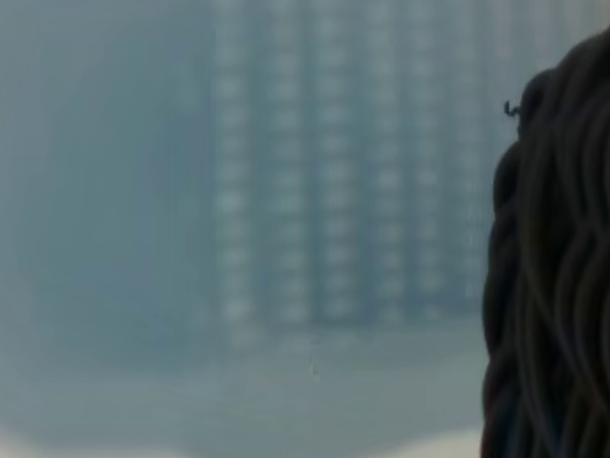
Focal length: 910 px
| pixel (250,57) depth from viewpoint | 15.3cm |
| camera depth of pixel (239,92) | 15.3cm |
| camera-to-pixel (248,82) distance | 15.3cm |
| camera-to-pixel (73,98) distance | 14.7cm |
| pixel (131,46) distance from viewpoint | 14.8cm |
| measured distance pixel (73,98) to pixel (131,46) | 1.3cm |
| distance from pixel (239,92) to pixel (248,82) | 0.2cm |
